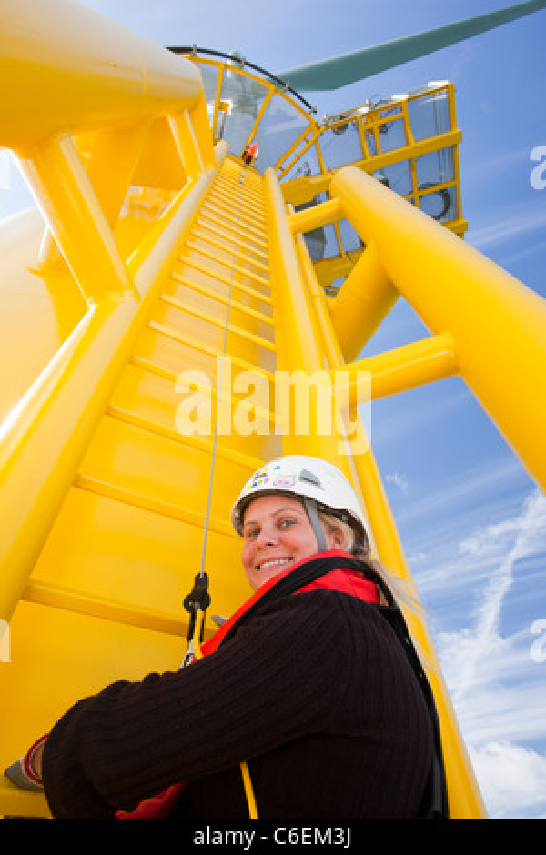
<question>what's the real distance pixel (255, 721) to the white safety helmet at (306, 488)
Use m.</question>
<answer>0.56</answer>
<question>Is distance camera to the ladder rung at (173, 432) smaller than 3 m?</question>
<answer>yep</answer>
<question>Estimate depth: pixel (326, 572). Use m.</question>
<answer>0.94</answer>
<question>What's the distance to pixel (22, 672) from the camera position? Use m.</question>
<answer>1.22</answer>
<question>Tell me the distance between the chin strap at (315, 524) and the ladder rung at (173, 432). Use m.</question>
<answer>0.55</answer>
